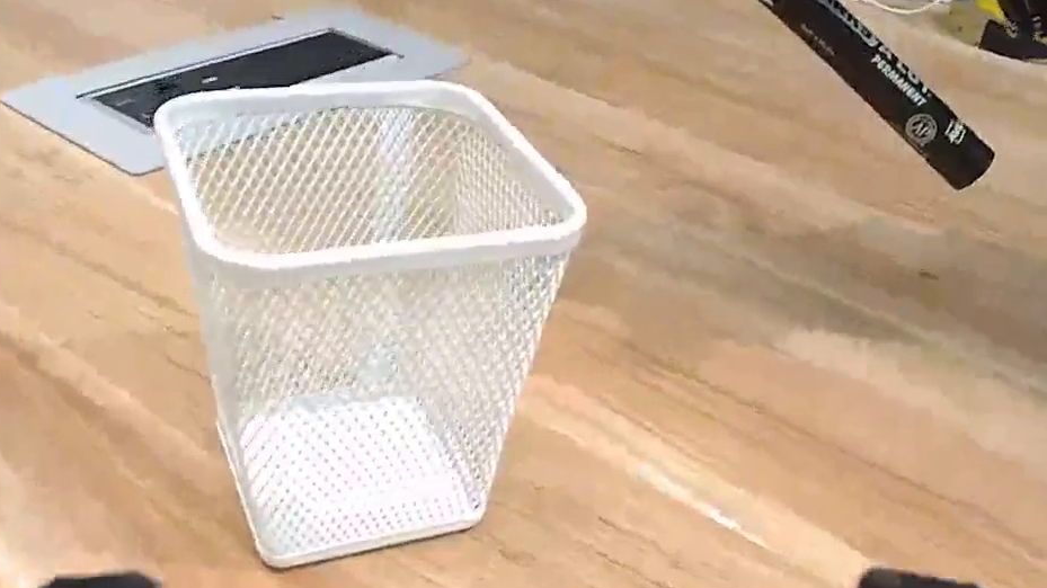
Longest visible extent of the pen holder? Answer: 136 millimeters
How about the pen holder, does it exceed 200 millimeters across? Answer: no
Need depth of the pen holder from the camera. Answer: 259 millimeters
